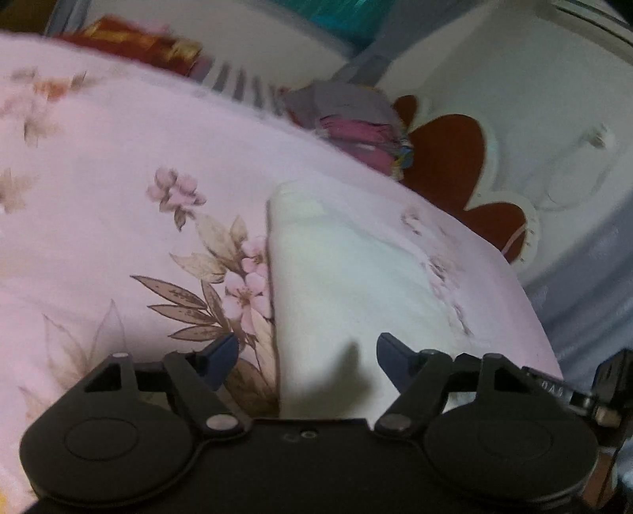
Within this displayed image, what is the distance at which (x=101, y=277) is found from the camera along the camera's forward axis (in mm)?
132

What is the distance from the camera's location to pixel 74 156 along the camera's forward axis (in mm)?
153

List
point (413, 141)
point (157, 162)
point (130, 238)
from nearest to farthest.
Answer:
point (130, 238), point (157, 162), point (413, 141)

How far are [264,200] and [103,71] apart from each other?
27.1 centimetres

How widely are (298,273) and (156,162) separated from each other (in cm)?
14.8

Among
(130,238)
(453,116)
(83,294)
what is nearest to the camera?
(83,294)

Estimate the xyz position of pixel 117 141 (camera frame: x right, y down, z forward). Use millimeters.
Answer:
(-162, -107, 188)

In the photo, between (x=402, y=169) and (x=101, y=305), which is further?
(x=402, y=169)

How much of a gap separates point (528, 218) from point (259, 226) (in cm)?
110.9

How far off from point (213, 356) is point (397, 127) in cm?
142.0

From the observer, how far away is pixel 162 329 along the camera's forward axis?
140 millimetres

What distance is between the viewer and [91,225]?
0.142 metres

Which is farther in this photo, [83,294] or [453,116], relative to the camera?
[453,116]

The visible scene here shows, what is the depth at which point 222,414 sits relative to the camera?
0.064 metres

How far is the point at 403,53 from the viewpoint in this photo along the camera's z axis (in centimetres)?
140.1

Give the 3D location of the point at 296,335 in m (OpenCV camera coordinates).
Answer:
(-0.009, 0.040, 0.174)

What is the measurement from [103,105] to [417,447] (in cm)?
33.1

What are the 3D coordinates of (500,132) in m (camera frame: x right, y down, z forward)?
(0.907, -0.657, 1.081)

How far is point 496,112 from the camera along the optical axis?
1.106 metres

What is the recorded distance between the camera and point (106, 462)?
38 mm

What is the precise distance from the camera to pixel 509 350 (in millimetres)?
424

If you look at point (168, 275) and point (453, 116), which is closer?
point (168, 275)

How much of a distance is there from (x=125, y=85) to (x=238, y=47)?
57.91 inches
